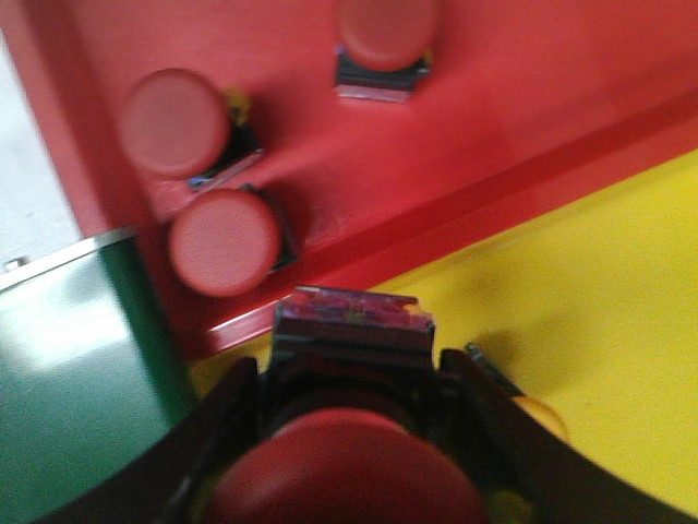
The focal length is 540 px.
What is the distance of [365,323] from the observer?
0.341 feet

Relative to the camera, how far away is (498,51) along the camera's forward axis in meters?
0.262

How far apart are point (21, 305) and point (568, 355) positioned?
24.5 cm

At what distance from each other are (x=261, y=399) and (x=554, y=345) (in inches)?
8.34

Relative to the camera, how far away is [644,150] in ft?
0.781

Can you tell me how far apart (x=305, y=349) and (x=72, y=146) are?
186 millimetres

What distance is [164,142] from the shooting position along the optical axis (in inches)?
7.49

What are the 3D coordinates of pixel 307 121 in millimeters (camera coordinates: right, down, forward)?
(-19, -62, 263)

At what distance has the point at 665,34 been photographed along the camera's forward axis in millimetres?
265

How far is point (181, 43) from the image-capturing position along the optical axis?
261 millimetres

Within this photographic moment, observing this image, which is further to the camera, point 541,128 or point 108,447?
point 541,128

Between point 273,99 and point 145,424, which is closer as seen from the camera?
point 145,424

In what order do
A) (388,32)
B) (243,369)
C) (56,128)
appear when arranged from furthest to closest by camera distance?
(56,128) → (388,32) → (243,369)

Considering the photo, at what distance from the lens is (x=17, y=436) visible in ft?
0.657

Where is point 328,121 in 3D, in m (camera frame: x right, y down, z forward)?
(-0.008, -0.062, 0.263)

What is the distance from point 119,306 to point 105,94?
11.8cm

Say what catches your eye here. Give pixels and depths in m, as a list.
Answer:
- red tray (524, 88): 0.264 m
- red-capped push button (349, 492): 0.064 m

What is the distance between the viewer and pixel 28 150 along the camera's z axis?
266 millimetres
